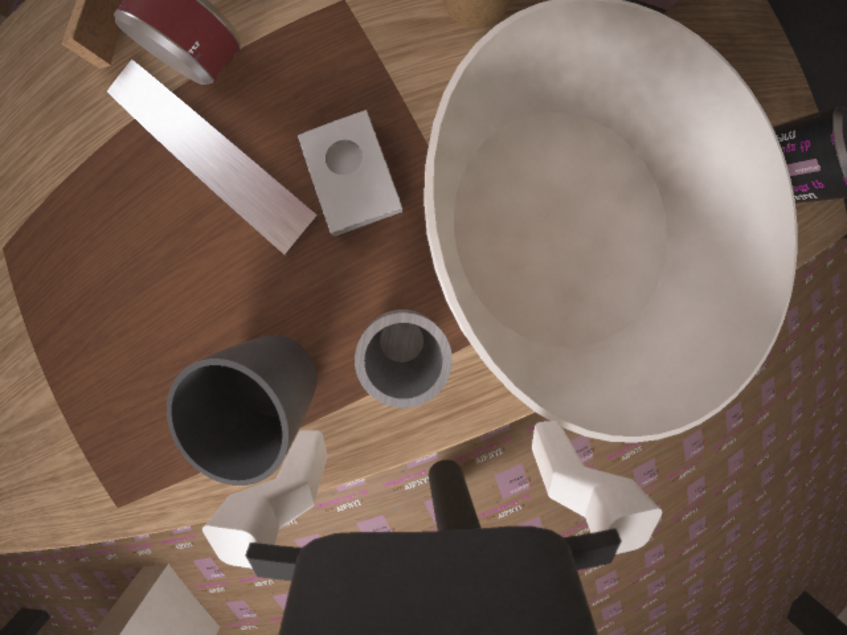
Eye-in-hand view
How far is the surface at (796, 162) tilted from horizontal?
About 90 degrees
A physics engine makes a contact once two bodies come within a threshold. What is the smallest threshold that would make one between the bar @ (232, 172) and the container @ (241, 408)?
About 4.9 cm
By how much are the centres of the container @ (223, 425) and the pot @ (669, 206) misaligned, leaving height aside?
About 21.1 cm
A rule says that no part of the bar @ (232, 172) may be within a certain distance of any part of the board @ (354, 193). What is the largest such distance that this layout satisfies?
About 0.6 cm
